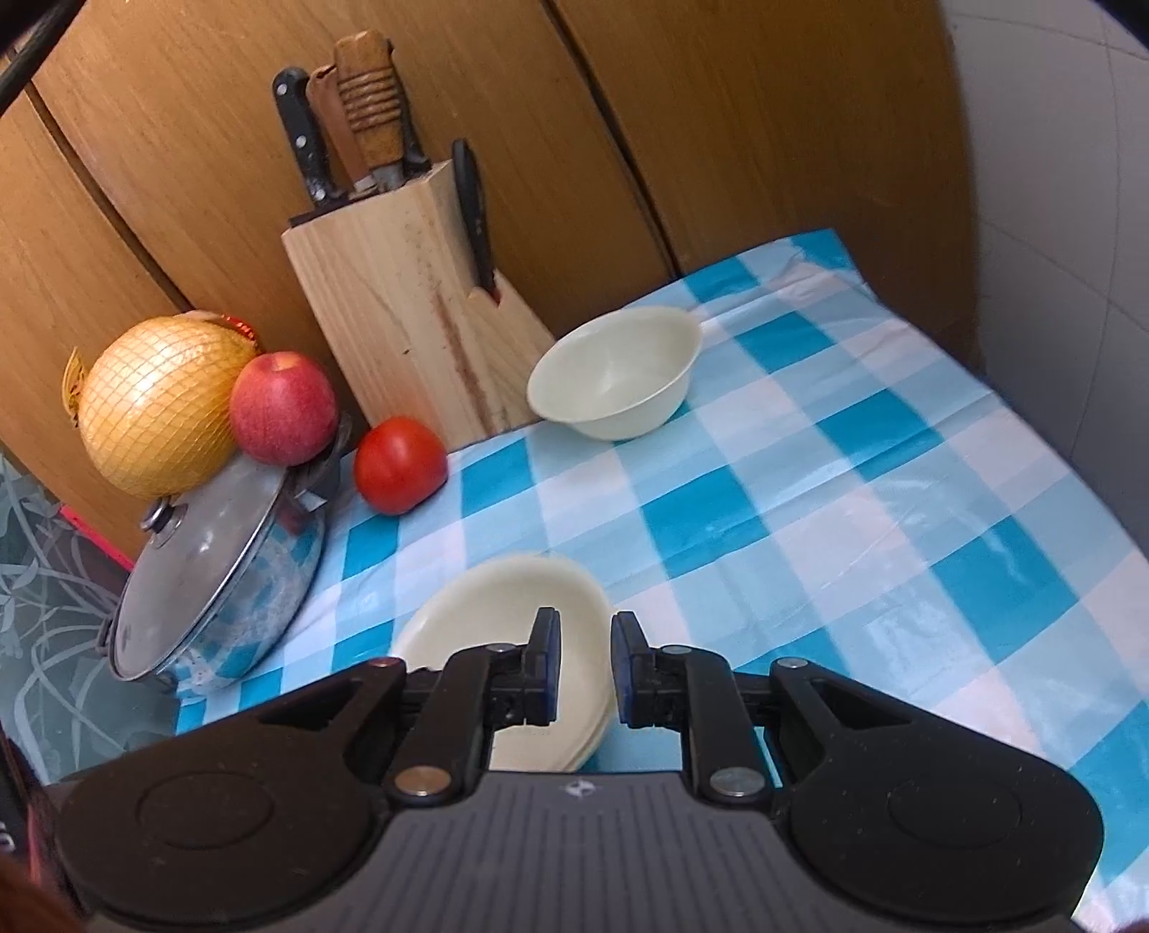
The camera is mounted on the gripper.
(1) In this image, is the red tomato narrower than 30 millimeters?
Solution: Nope.
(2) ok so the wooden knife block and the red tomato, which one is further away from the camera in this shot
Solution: The red tomato.
